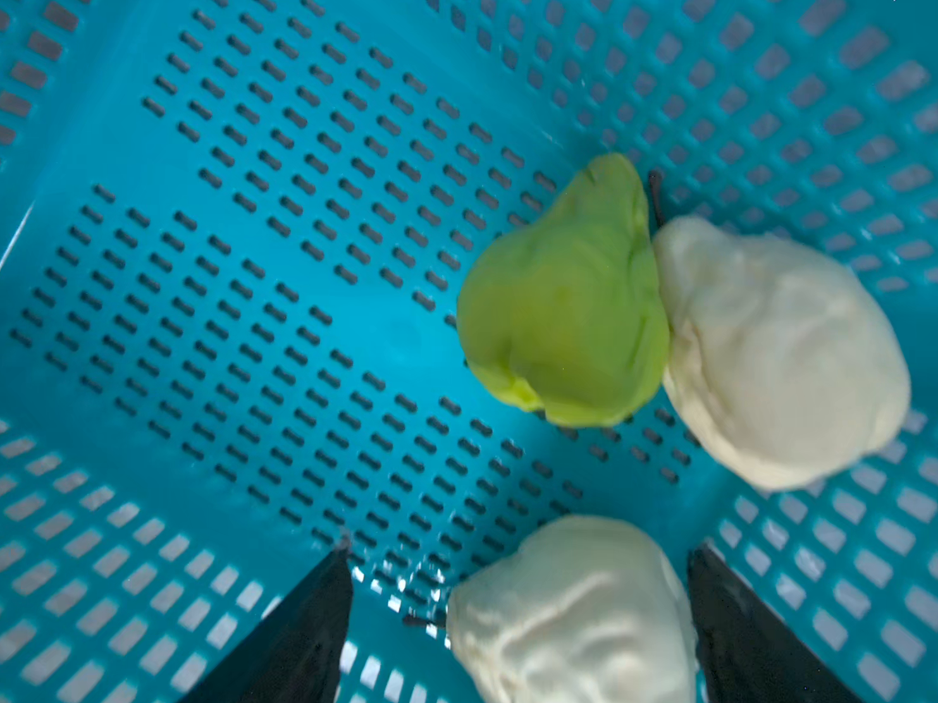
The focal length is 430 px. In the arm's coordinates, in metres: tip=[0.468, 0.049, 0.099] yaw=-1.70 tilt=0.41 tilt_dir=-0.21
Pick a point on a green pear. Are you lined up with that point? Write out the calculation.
Green pear: pixel (566, 304)
Where the gripper would land: (516, 453)
Error right in the picture: about 0.011 m
Error up in the picture: about 0.057 m
Picture right, in the arm's axes = (cos(yaw), sin(yaw)) = (cos(-1.70), sin(-1.70)) = (-0.129, -0.992)
Picture up, in the arm's axes = (-sin(yaw), cos(yaw)) = (0.992, -0.129)
Move = error right * picture right + error up * picture up = 0.011 * (-0.129, -0.992) + 0.057 * (0.992, -0.129) = (0.055, -0.018) m
Target = tip + move = (0.468, 0.049) + (0.055, -0.018) = (0.523, 0.031) m
Distance to move = sqrt(0.055^2 + (-0.018)^2) = 0.058 m
Lined up (within 0.02 m)? 0.058 >= 0.02, so no
